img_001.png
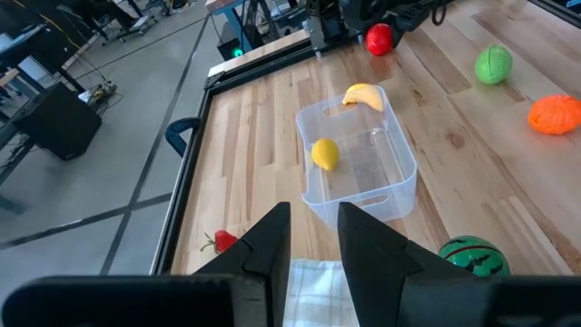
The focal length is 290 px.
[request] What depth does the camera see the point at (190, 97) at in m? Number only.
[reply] 3.22
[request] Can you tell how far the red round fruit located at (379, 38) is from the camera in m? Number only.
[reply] 0.62
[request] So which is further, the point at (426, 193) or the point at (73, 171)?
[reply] point at (73, 171)
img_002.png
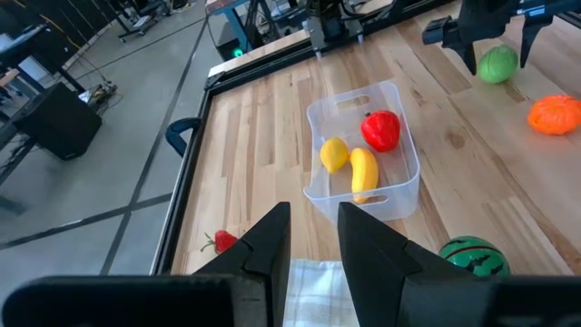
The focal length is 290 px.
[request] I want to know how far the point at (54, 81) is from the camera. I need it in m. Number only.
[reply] 4.04
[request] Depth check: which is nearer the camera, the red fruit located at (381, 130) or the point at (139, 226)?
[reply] red fruit located at (381, 130)
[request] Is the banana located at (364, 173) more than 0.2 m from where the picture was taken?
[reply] yes
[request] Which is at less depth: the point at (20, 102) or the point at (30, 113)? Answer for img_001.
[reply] point at (30, 113)
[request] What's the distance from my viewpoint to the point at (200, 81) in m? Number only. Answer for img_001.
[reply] 3.40
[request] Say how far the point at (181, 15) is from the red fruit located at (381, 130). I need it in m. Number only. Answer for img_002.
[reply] 6.56
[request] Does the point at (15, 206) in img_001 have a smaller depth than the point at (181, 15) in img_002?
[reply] yes
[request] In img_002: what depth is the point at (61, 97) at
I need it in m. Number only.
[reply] 3.30
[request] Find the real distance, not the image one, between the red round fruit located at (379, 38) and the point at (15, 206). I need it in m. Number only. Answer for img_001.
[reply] 4.11
